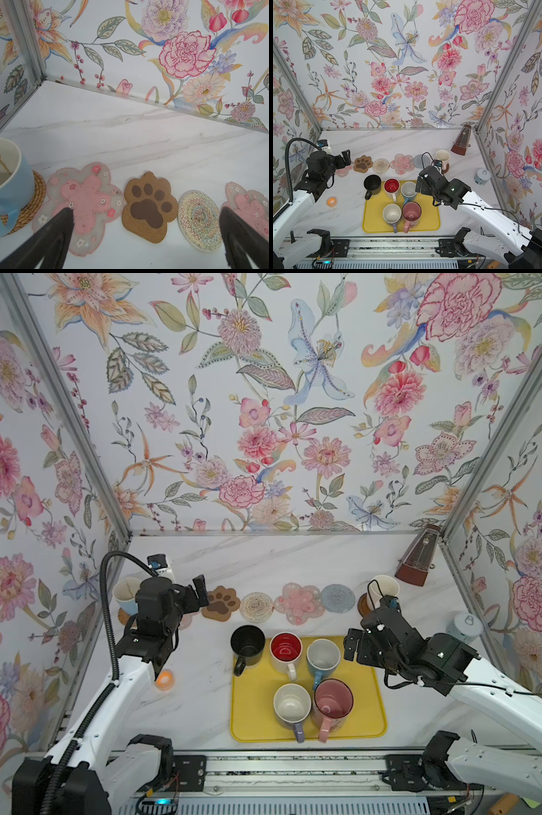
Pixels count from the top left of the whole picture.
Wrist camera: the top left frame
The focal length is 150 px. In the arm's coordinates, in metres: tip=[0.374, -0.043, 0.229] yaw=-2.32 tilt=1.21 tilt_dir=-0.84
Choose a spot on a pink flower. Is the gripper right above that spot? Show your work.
Pink flower: at (84, 204)
Going straight down, the gripper lands at: (115, 255)
Offset right in the picture ≈ -0.068 m
Offset up in the picture ≈ 0.070 m
Picture right, in the arm's axes = (cos(yaw), sin(yaw)) = (cos(-2.32), sin(-2.32)) = (-0.681, -0.732)
Picture up, in the arm's axes = (-sin(yaw), cos(yaw)) = (0.732, -0.681)
Move = offset right × picture right + offset up × picture up = -0.068 × (-0.681, -0.732) + 0.070 × (0.732, -0.681) = (0.098, 0.002) m
Goal = tip + move = (0.374, -0.043) + (0.098, 0.002) = (0.472, -0.041) m
Distance to move = √(0.098² + 0.002²) = 0.098 m
Lined up (within 0.02 m)? 0.098 ≥ 0.02, so no
